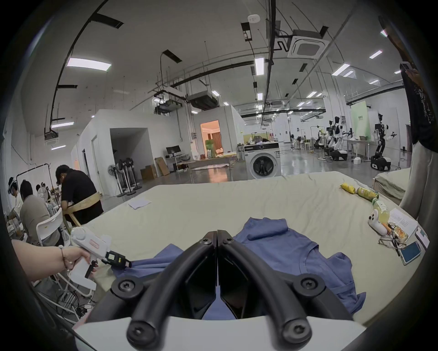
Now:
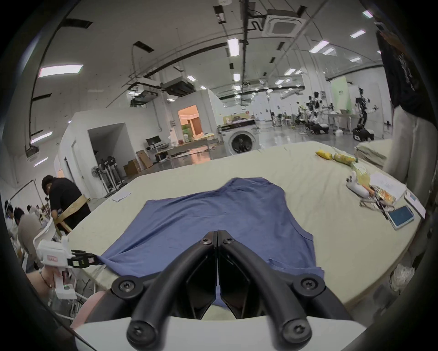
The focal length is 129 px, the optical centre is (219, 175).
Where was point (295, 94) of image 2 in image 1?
[315, 117]
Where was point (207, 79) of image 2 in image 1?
[231, 96]
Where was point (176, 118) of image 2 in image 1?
[197, 131]
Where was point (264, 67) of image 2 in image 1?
[287, 88]
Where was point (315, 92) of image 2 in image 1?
[336, 117]
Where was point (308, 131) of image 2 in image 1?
[327, 156]
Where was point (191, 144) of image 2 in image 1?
[212, 160]
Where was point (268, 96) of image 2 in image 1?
[289, 117]
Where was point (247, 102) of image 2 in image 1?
[267, 121]
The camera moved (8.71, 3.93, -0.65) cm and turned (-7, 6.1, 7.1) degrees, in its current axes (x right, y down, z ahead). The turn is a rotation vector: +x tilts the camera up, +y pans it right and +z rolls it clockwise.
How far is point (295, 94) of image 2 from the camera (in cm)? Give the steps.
Same point in image 1: (315, 117)
Lens distortion: too large to triangulate
Estimated depth: about 613.7 cm
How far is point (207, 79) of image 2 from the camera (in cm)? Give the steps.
Same point in image 1: (231, 96)
Lens distortion: too large to triangulate
Estimated depth: about 731.7 cm
